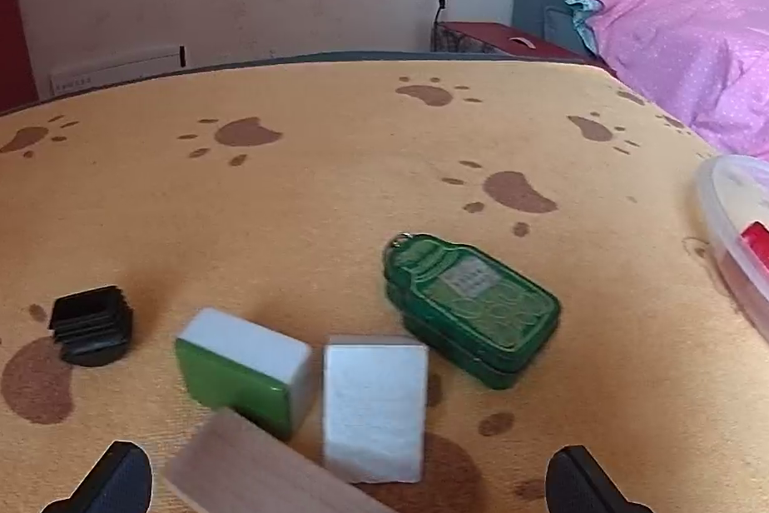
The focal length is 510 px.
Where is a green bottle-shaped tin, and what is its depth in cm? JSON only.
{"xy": [470, 309], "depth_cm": 17.6}
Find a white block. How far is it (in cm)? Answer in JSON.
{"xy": [374, 404], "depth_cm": 14.8}
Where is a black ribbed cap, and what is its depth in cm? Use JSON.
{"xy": [91, 325], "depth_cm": 16.3}
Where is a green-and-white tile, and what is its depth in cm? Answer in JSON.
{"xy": [245, 370], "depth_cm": 14.3}
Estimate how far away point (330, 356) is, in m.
0.148
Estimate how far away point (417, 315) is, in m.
0.182
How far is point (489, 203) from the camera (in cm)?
25.8
